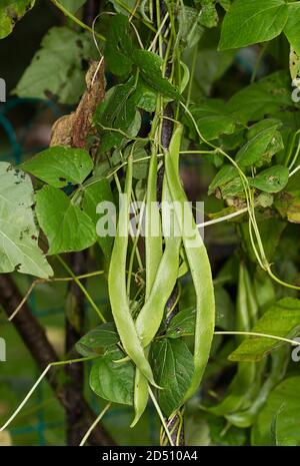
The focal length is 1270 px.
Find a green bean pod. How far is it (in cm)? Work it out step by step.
Pixel: (151, 273)
Endpoints: (133, 425), (155, 152)
Size in the image = sqrt((155 - 133)^2 + (425 - 152)^2) = 274 px
Physical size: about 20.1 cm
Depth = focal length * physical size / size in the image = 1270 * 20.1 / 274 = 93.2 cm
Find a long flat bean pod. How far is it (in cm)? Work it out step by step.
Pixel: (195, 267)
Endpoints: (177, 126), (193, 393)
Size in the image = sqrt((193 - 177)^2 + (393 - 126)^2) = 267 px
Physical size: about 19.5 cm
Depth = focal length * physical size / size in the image = 1270 * 19.5 / 267 = 92.8 cm
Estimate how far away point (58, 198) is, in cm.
94.9
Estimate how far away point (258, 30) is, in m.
0.94
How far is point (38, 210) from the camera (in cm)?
93.4
